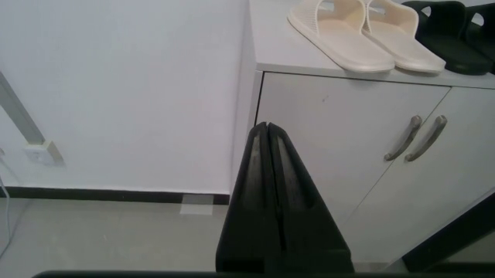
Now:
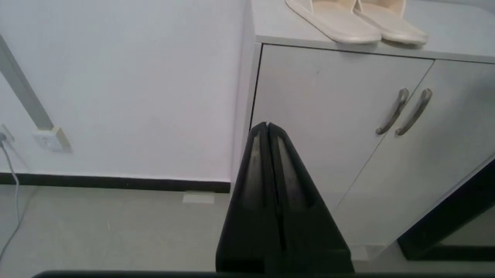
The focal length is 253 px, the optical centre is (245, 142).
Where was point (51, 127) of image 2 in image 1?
[42, 141]
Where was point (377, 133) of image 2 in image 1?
[386, 159]
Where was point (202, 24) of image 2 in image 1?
[199, 37]
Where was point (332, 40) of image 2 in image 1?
[341, 68]
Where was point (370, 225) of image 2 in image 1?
[374, 245]
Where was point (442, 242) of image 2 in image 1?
[447, 259]
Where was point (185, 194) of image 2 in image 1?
[182, 206]
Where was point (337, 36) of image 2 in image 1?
[347, 64]
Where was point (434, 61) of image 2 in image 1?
[450, 88]
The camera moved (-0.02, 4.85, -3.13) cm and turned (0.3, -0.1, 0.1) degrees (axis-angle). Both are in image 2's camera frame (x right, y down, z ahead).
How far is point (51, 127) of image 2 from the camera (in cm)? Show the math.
Same point in image 1: (42, 141)
Lens distortion: small
With the camera's turn undone = (42, 141) rotated by (-0.3, 0.1, -0.1) degrees = (43, 143)
Disparity in y = 143 − 127 = 16 px
Pixels from centre = 143 − 142 = 1 px
Depth = (focal length × move down − pixels from centre × move ahead) ÷ disparity = (253 × 4.85 − 1 × (-3.13)) ÷ 16 = (1227.05 − (-3.13)) ÷ 16 = 1230.18 ÷ 16 = 76.9 cm
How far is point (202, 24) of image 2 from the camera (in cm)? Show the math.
Same point in image 1: (199, 37)
Lens distortion: small
With the camera's turn undone = (199, 37) rotated by (-0.3, 0.1, -0.1) degrees = (199, 39)
Disparity in y = 39 − 24 = 15 px
Pixels from centre = 39 − 142 = -103 px
Depth = (focal length × move down − pixels from centre × move ahead) ÷ disparity = (253 × 4.85 − (-103) × (-3.13)) ÷ 15 = (1227.05 − 322.39) ÷ 15 = 904.66 ÷ 15 = 60.3 cm
